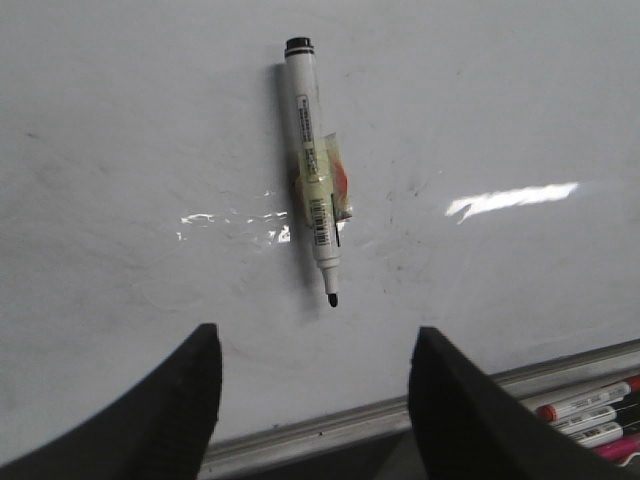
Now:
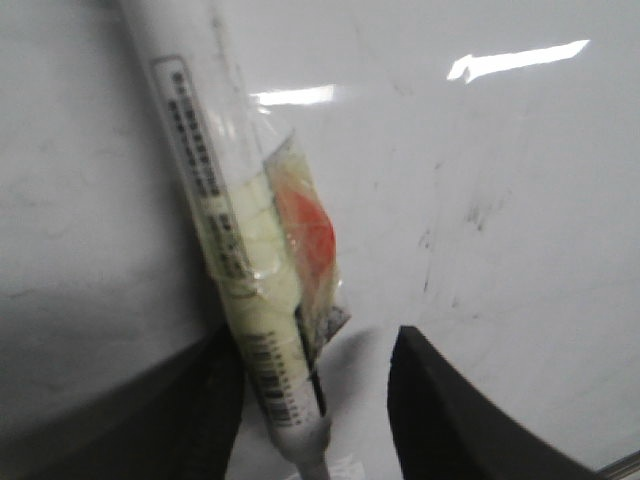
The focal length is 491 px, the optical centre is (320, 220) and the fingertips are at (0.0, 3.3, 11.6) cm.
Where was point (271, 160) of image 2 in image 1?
[327, 137]
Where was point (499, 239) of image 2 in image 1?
[427, 202]
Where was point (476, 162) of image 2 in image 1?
[411, 162]
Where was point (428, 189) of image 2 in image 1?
[389, 172]
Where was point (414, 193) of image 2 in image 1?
[382, 173]
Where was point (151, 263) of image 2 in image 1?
[273, 185]
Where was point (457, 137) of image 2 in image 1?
[400, 149]
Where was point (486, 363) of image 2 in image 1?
[427, 270]
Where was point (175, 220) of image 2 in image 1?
[285, 170]
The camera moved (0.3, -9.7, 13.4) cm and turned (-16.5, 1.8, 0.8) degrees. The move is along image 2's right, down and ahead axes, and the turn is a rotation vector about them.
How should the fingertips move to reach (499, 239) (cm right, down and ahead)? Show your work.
In image 1: (427, 202)
Lens distortion: small
Without the rotation = (427, 202) rotated by (16.5, -1.8, -0.8) degrees = (415, 54)
Shift in y = 54 − 239 = -185 px
Pixels from centre = 54 − 220 = -166 px
Depth = (focal length × move down − pixels from centre × move ahead) / shift = (491 × (-9.7) − (-166) × 13.4) / (-185) = (-4762.7 − (-2224.4)) / (-185) = -2538.3 / (-185) = 13.7 cm
Right of the camera = (x − centre x) × depth / focal length = (499 − 320) × 13.7 / 491 = 5.0 cm
Down from the camera = (y − centre y) × depth / focal length = (239 − 220) × 13.7 / 491 = 0.5 cm
From the fingertips = (right, down, depth) − fingertips = (5.0, 0.5, 13.7) − (0.0, 3.3, 11.6) = (5.0, -2.8, 2.1) cm
Between the fingers? no
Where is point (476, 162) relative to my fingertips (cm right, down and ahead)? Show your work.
In image 1: (411, 162)
Lens distortion: small
Without the rotation = (411, 162) rotated by (16.5, -1.8, -0.8) degrees = (400, 9)
Shift in y = 9 − 162 = -153 px
Pixels from centre = 9 − 220 = -211 px
Depth = (focal length × move down − pixels from centre × move ahead) / shift = (491 × (-9.7) − (-211) × 13.4) / (-153) = (-4762.7 − (-2827.4)) / (-153) = -1935.3 / (-153) = 12.6 cm
Right of the camera = (x − centre x) × depth / focal length = (476 − 320) × 12.6 / 491 = 4.0 cm
Down from the camera = (y − centre y) × depth / focal length = (162 − 220) × 12.6 / 491 = -1.5 cm
From the fingertips = (right, down, depth) − fingertips = (4.0, -1.5, 12.6) − (0.0, 3.3, 11.6) = (4.0, -4.8, 1.0) cm
Between the fingers? no
